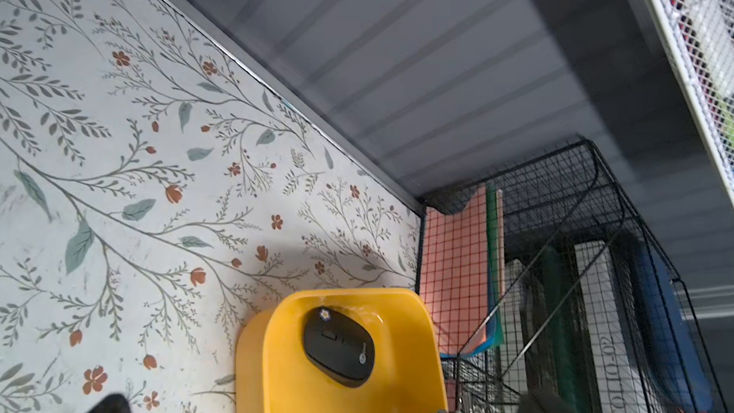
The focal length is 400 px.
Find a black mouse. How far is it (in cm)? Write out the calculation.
Pixel: (337, 340)
Opposite edges: (305, 322), (371, 370)
Size in the image = sqrt((371 - 305)**2 + (370 - 322)**2) = 82 px
Physical size ~ 8.9 cm
Depth = focal length * physical size / size in the image = 400 * 8.9 / 82 = 43.4 cm
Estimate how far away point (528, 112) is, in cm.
50.0
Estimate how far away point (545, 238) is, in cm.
67.3
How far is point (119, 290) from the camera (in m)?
0.313
